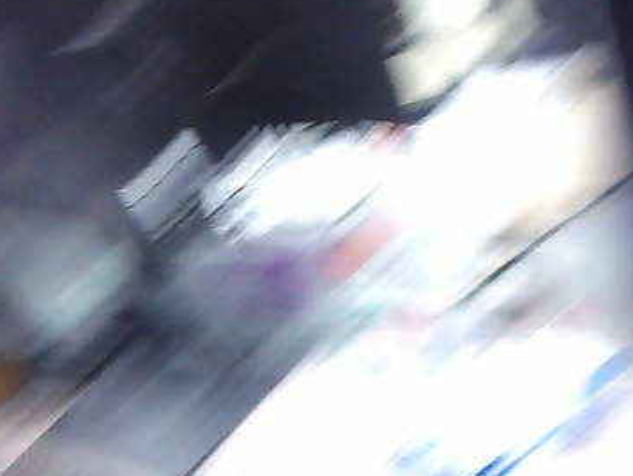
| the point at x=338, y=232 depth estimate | 0.77 m |
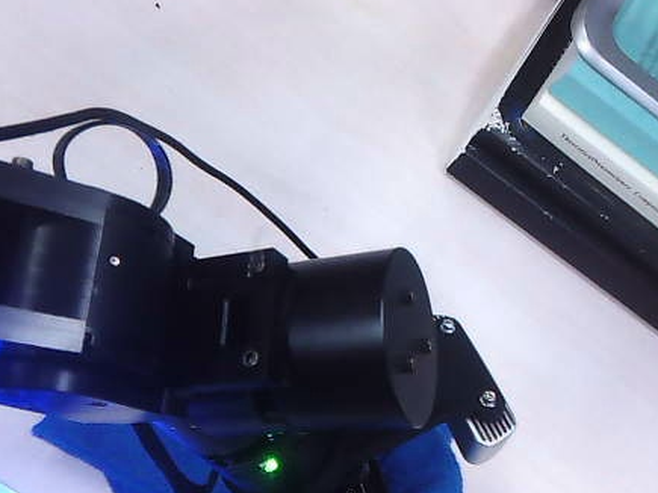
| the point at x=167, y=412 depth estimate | 0.22 m |
